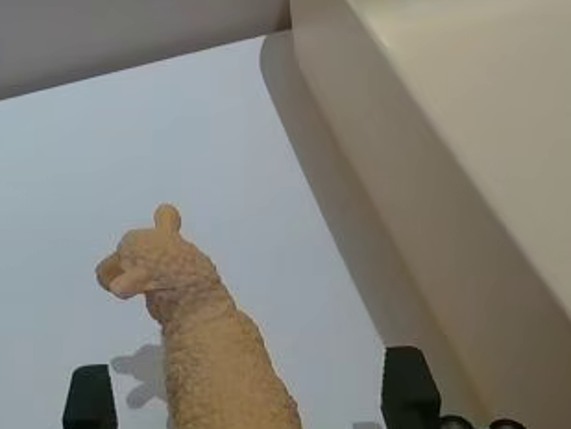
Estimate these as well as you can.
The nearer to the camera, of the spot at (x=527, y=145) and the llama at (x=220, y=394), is the llama at (x=220, y=394).
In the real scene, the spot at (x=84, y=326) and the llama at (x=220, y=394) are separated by 7.5cm, point to point.
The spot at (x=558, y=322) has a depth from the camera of 14.6cm.
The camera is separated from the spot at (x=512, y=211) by 24.2cm.
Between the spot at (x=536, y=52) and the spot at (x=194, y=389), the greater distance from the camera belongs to the spot at (x=536, y=52).
